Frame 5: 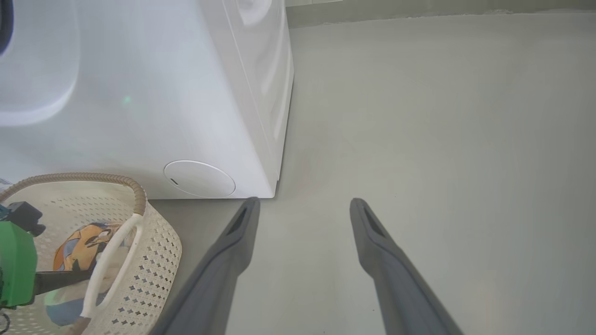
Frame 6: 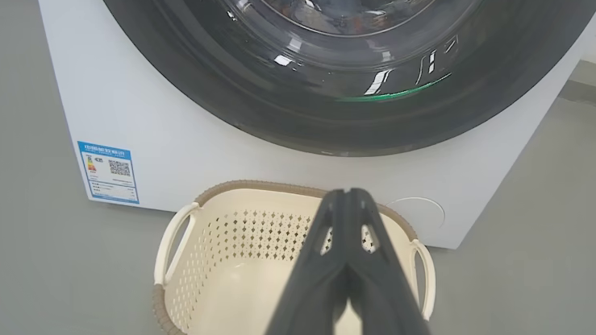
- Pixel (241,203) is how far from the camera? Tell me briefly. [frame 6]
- 52.2 cm from the camera.
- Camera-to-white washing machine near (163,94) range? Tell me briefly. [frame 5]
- About 21.6 cm from the camera.
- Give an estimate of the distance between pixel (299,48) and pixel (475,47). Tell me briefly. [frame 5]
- About 46.6 cm, straight-line.
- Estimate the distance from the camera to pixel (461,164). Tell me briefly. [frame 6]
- Depth: 49.5 cm.
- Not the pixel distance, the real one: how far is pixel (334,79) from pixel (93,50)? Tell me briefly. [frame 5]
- About 47.6 cm, straight-line.
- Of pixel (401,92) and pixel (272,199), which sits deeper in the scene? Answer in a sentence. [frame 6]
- Pixel (272,199) is the more distant one.
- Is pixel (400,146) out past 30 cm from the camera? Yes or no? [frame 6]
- yes
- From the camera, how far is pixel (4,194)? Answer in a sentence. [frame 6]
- It's roughly 59.9 cm from the lens.
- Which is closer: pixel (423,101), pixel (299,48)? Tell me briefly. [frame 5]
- Looks like pixel (423,101).
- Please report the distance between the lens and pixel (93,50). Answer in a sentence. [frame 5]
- That's 18.6 cm.
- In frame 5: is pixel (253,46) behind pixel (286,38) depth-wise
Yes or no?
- no
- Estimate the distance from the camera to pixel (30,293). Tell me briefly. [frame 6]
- Looks like 50.7 cm.
